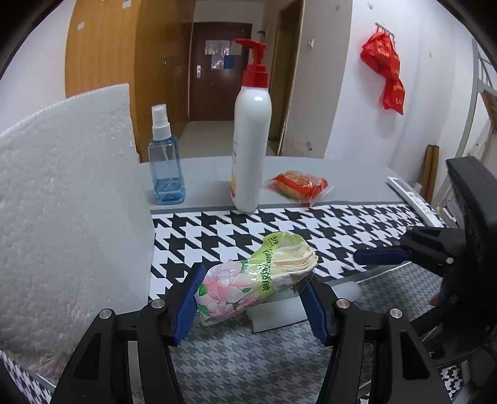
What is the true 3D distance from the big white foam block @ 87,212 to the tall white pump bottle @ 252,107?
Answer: That's roughly 159 millimeters.
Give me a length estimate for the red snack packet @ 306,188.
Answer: I'd say 84 millimeters.
